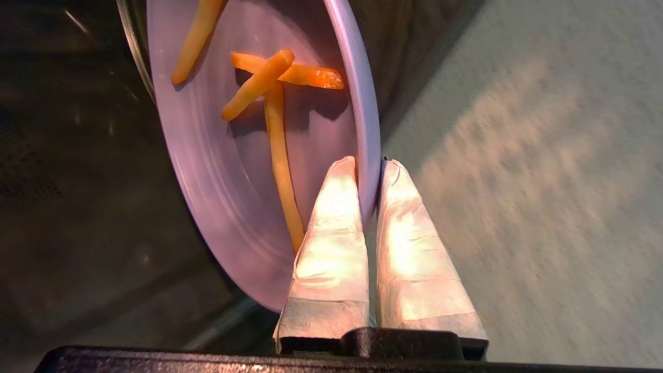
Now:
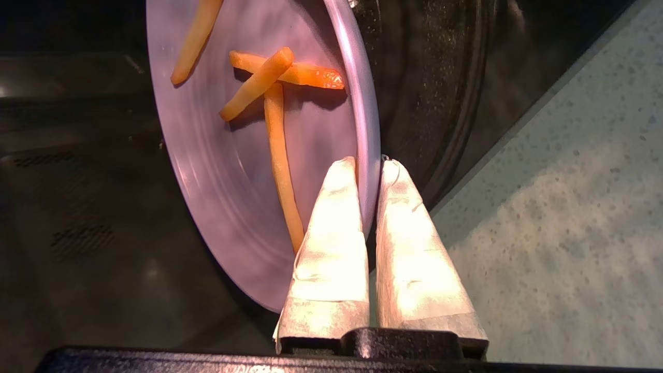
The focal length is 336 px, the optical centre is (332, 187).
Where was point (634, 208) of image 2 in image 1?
[557, 112]
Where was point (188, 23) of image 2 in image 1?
moved
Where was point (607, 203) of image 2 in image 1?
[535, 111]
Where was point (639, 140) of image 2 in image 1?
[557, 46]
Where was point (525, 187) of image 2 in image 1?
[466, 108]
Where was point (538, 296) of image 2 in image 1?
[484, 214]
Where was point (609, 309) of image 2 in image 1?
[544, 214]
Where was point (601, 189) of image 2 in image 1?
[529, 99]
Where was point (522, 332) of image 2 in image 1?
[472, 254]
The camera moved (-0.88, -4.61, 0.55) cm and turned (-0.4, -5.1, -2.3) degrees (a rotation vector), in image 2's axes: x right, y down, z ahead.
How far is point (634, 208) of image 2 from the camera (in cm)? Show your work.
Same point in image 1: (557, 112)
Lens distortion: small
With the camera's turn undone = (557, 112) rotated by (0.4, 5.1, 2.3) degrees = (607, 115)
Disparity in y = 115 − 208 = -93 px
Pixels from centre = 115 − 187 = -72 px
Depth = (focal length × move down − pixels from centre × move ahead) / disparity = (336 × (-4.61) − (-72) × 0.55) / (-93) = (-1548.96 − (-39.6)) / (-93) = -1509.36 / (-93) = 16.2 cm
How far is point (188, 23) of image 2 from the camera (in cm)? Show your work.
Same point in image 1: it moved, so can't triangulate
Depth ≈ 19.9 cm
